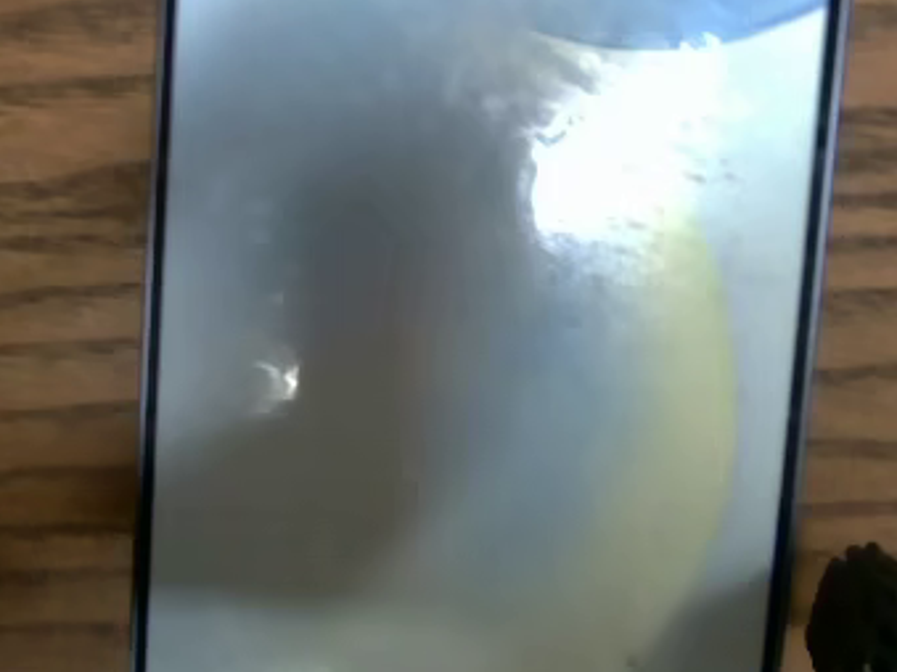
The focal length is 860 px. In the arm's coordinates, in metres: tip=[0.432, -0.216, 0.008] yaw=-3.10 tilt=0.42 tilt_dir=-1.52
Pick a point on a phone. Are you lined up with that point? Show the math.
Phone: at (506, 19)
Where the gripper would land: (362, 564)
Error right in the image ≈ 0.016 m
Error up in the image ≈ 0.066 m
Image right, in the arm's axes = (cos(yaw), sin(yaw)) = (cos(-3.10), sin(-3.10)) = (-0.999, -0.042)
Image up, in the arm's axes = (-sin(yaw), cos(yaw)) = (0.042, -0.999)
Move = error right × image right + error up × image up = 0.016 × (-0.999, -0.042) + 0.066 × (0.042, -0.999) = (-0.013, -0.067) m
Target = tip + move = (0.432, -0.216) + (-0.013, -0.067) = (0.419, -0.283) m
Length of the move = √((-0.013)² + (-0.067)²) = 0.068 m
Lined up (within 0.02 m)? 0.068 ≥ 0.02, so no
